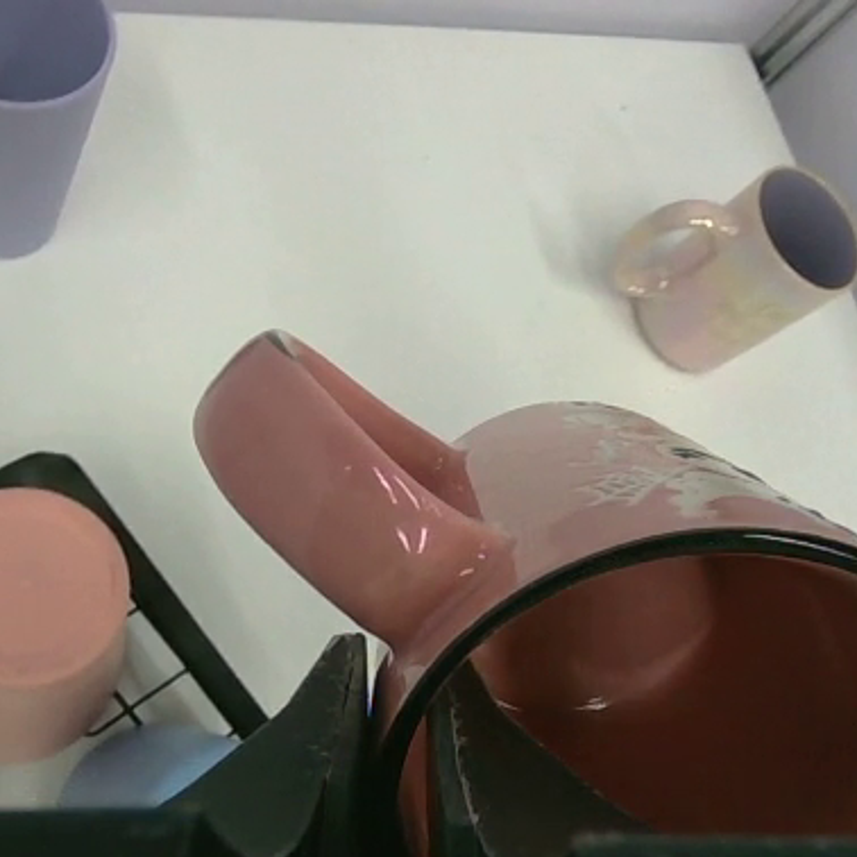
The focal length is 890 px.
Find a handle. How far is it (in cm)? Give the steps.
Location: (645, 273)
Edges: (616, 281), (724, 206)
Size in pixels = √((724 - 616)² + (281 - 206)²) = 131 px
Real size ≈ 7.9 cm
Distance from the camera = focal length × real size / size in pixels = 890 × 7.9 / 131 = 53.7 cm
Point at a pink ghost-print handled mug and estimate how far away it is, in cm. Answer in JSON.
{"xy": [726, 663], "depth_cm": 16.2}
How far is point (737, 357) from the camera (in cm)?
59.8
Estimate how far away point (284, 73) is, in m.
0.538
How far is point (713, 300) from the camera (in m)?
0.551
